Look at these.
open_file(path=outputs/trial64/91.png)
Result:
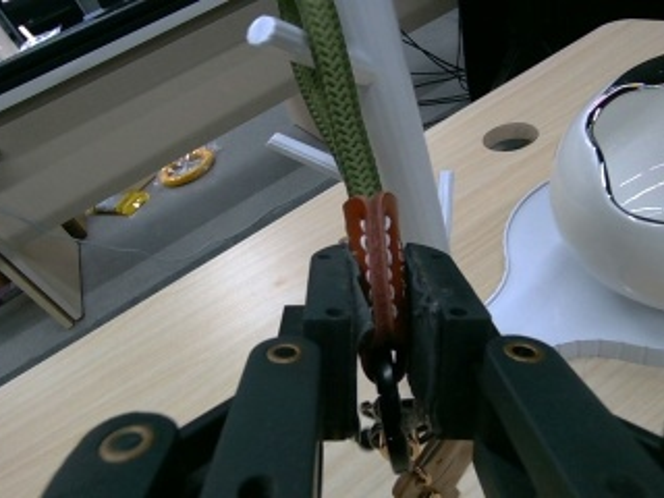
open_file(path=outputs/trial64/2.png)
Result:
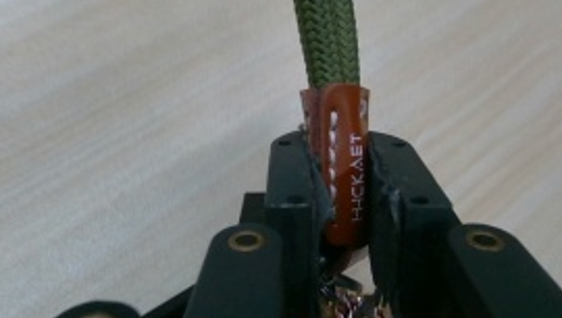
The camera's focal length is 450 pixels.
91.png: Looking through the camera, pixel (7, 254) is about 1.40 m away.
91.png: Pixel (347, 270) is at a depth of 0.10 m.
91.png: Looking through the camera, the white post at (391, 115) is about 0.15 m away.
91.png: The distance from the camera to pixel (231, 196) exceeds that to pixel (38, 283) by 0.43 m.
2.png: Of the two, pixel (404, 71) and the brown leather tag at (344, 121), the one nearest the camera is the brown leather tag at (344, 121).
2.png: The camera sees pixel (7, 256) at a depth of 0.13 m.
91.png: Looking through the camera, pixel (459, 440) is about 0.08 m away.
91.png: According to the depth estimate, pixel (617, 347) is 0.23 m from the camera.
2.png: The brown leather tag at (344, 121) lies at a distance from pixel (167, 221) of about 0.07 m.
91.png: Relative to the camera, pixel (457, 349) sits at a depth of 0.08 m.
